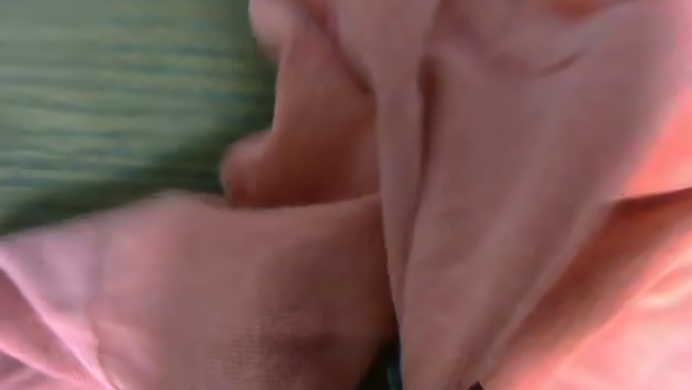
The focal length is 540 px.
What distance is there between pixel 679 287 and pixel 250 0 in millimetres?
136

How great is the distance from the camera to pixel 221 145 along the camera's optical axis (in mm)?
149

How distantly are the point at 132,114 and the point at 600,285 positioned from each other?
0.421 ft

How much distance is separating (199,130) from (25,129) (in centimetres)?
4.4

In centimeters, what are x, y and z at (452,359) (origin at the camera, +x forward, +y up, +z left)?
(8.3, -2.6, -1.7)

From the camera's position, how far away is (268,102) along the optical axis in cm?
14.8

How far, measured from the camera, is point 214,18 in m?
0.146

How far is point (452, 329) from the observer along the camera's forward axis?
0.089 m

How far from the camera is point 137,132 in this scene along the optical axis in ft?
0.489

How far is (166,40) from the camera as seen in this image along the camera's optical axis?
14.7 cm

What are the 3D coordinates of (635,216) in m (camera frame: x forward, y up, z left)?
(0.128, -0.006, -0.074)

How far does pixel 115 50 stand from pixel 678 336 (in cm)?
16.7

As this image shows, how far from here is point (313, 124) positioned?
12.7cm

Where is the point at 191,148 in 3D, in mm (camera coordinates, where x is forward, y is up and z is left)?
(149, 12, 41)

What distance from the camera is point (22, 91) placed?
149 millimetres

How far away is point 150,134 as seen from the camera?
149 mm

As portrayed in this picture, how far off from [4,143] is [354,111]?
0.093m

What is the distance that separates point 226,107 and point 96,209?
0.043m
